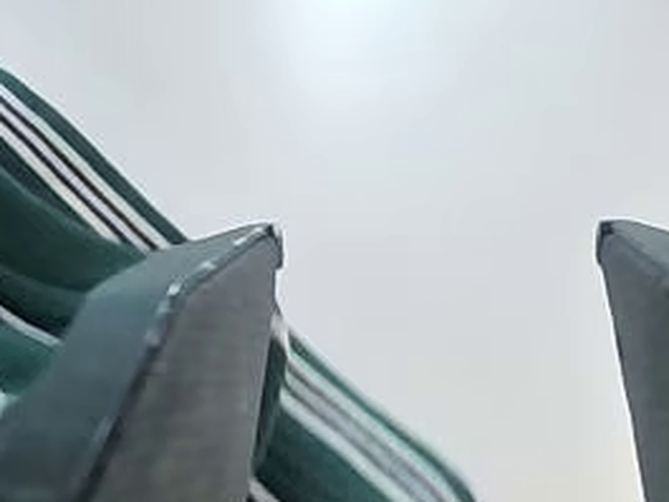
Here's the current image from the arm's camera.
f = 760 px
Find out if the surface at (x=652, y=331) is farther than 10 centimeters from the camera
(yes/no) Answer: no
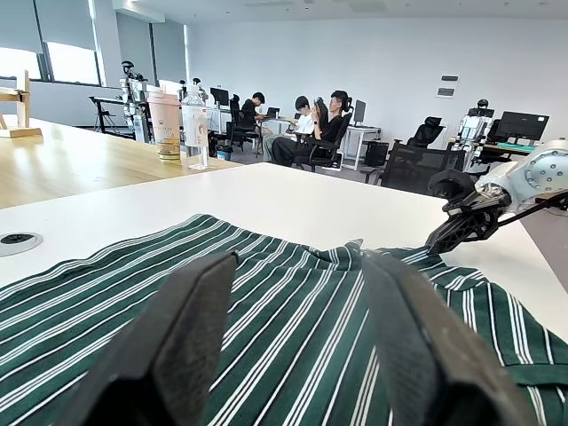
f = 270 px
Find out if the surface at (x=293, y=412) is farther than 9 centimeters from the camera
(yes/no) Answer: yes
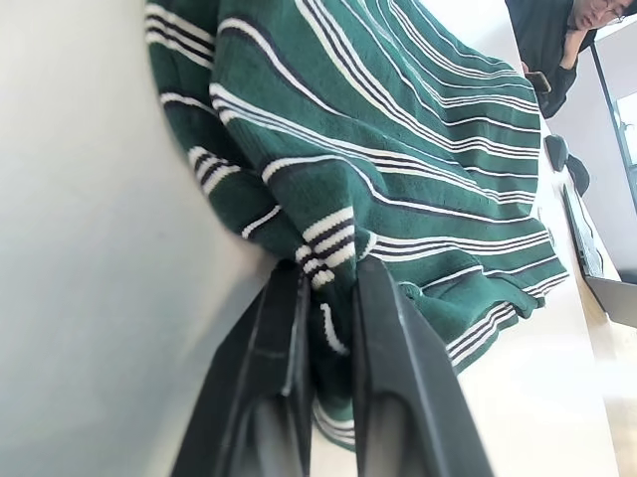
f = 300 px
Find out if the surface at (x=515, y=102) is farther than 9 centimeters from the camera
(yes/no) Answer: yes
